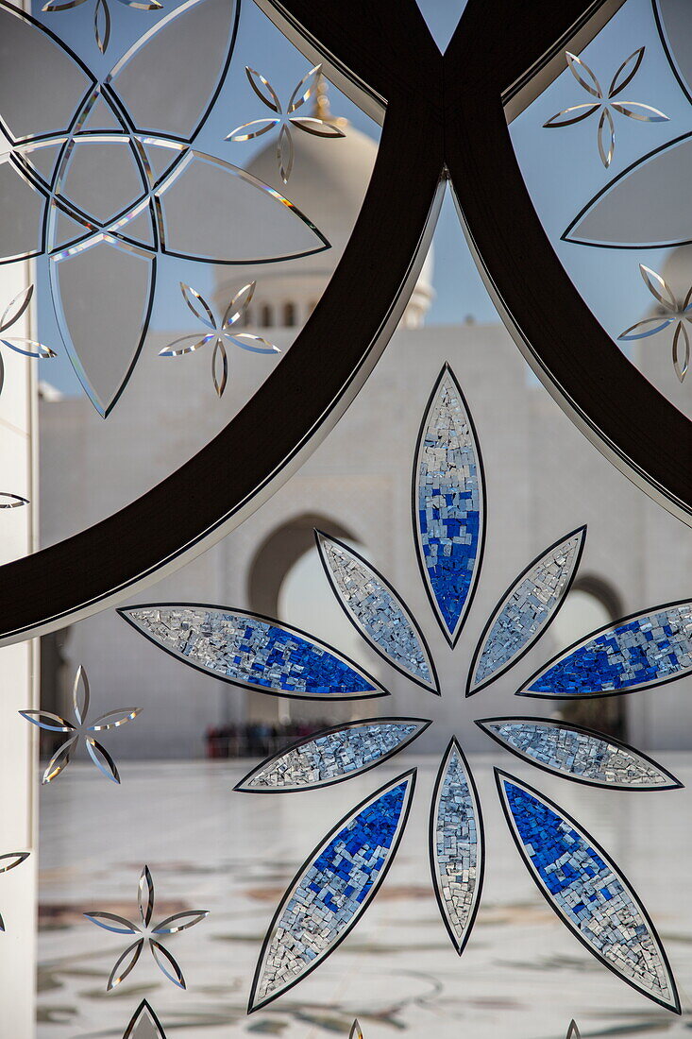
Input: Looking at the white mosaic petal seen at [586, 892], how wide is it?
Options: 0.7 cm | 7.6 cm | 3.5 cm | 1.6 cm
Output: 7.6 cm
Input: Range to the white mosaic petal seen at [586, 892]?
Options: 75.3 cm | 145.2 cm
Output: 145.2 cm
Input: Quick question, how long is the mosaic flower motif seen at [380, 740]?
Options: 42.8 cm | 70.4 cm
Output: 70.4 cm
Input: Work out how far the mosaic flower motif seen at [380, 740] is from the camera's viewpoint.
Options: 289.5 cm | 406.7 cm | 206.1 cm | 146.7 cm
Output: 146.7 cm
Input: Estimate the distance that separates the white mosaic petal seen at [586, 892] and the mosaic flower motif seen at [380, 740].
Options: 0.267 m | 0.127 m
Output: 0.267 m
